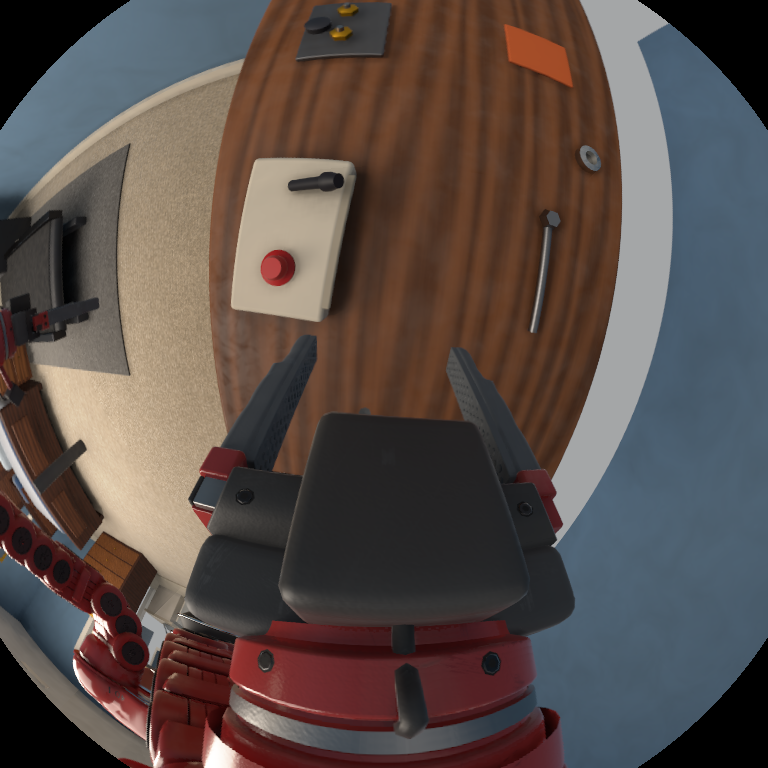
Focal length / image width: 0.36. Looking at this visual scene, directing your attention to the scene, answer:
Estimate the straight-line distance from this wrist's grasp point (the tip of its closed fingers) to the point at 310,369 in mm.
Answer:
46

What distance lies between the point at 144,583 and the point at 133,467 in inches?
101.48

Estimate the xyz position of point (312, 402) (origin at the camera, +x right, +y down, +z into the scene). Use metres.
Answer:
(-0.117, 0.030, 0.442)

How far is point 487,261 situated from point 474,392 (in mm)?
311

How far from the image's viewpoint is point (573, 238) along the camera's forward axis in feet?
1.08

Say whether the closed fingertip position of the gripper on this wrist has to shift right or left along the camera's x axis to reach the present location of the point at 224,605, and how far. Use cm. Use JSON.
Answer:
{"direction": "left", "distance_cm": 2.8}

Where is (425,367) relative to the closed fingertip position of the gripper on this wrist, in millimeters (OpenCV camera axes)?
(63, -6, 251)

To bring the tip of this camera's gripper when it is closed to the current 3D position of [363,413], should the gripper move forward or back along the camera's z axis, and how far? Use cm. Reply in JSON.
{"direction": "back", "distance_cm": 11.3}

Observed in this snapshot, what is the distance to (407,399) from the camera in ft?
1.44

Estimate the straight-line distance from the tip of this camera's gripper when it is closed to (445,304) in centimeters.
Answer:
24.9

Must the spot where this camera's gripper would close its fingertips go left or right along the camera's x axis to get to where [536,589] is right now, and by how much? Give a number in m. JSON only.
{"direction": "right", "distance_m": 0.031}

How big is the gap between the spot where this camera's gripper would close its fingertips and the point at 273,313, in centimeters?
24.1

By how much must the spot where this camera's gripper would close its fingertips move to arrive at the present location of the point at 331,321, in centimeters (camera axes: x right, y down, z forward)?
(-7.6, -7.2, 22.3)

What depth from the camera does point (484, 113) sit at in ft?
0.83

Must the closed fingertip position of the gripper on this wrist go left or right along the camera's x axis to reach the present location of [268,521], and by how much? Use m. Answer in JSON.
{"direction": "left", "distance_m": 0.024}

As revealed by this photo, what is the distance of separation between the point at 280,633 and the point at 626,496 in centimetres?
222.6

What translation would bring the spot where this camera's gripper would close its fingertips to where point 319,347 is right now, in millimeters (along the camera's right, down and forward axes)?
(-96, -36, 238)

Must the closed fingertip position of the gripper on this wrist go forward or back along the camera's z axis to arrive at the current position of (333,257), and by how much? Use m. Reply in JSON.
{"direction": "forward", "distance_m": 0.147}

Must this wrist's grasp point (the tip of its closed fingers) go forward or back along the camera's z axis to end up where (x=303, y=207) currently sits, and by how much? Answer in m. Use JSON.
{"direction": "forward", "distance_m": 0.119}

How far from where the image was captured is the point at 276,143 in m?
0.28
